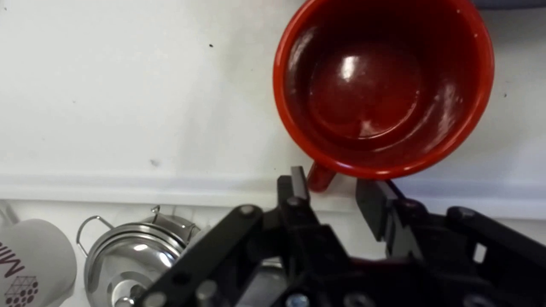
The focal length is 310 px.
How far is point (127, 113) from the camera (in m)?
0.258
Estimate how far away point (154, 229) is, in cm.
22.7
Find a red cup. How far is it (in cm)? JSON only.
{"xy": [384, 67], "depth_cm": 19.3}
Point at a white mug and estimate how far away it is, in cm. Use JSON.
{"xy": [36, 250], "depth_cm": 26.3}
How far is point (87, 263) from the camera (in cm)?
23.9
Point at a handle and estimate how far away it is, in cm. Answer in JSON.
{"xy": [321, 175], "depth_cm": 19.2}
